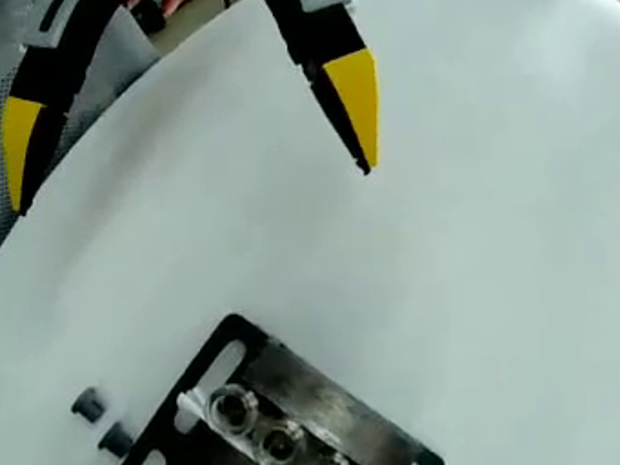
In the actual world, the spot at pixel [426, 115] is how far from the spot at pixel [226, 118]?
=> 135 mm
Please report the distance between the lens and the spot at pixel [66, 422].
=> 175 mm
how far away is the spot at pixel [66, 422] from the spot at pixel [40, 320]
=> 66 mm
Is the gap between the camera and the spot at pixel [40, 320] smaller than 80 mm?
=> No
Estimate how far from the lens the spot at pixel [226, 118] is.
=> 249 mm
What's the depth to the spot at pixel [426, 115]?
=> 253 mm
